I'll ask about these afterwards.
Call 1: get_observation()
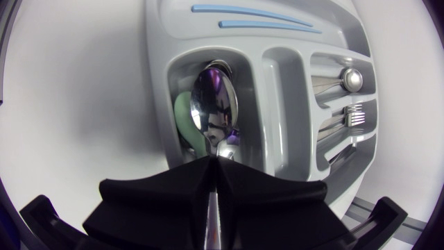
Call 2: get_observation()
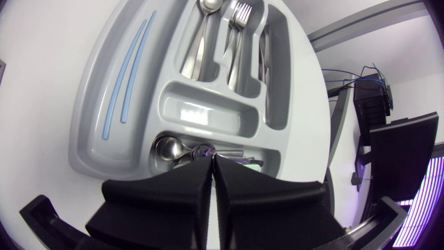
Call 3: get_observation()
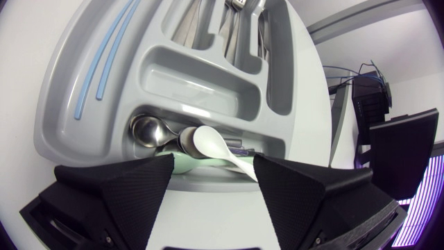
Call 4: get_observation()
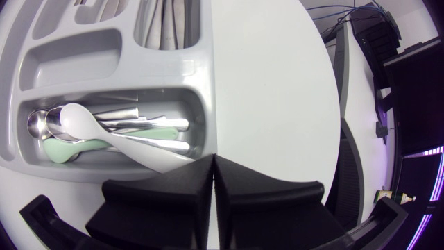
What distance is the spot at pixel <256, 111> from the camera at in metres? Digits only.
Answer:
0.173
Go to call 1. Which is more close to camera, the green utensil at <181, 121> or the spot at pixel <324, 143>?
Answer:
green utensil at <181, 121>
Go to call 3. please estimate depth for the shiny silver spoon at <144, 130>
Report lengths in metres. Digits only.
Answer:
0.128
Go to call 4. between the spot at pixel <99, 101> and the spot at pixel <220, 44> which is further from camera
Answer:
spot at pixel <220, 44>
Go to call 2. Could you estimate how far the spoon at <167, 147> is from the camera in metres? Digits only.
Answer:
0.168
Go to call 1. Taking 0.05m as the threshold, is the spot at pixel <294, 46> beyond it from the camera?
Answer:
yes
